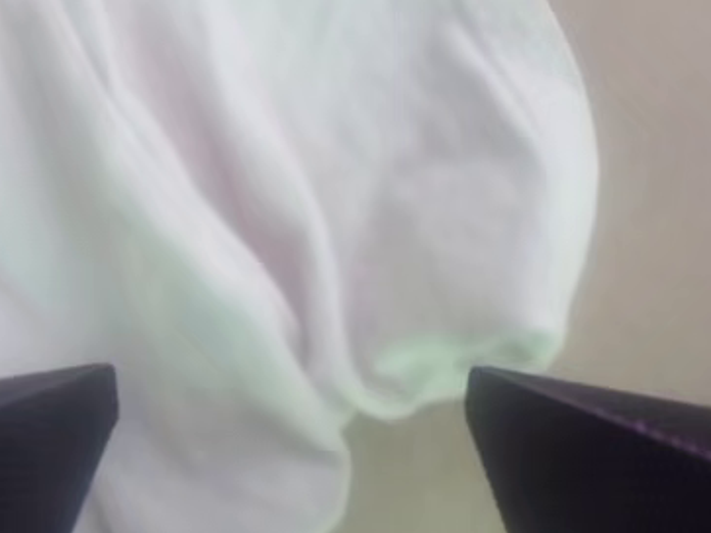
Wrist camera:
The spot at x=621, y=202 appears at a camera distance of 15 centimetres.
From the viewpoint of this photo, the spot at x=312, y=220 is 13 centimetres away.
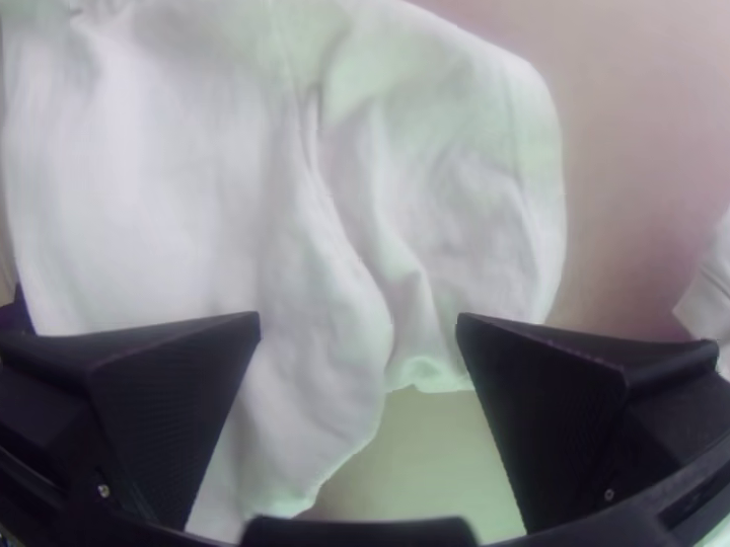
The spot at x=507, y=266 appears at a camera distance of 12 centimetres.
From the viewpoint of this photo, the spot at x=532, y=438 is 7 centimetres away.
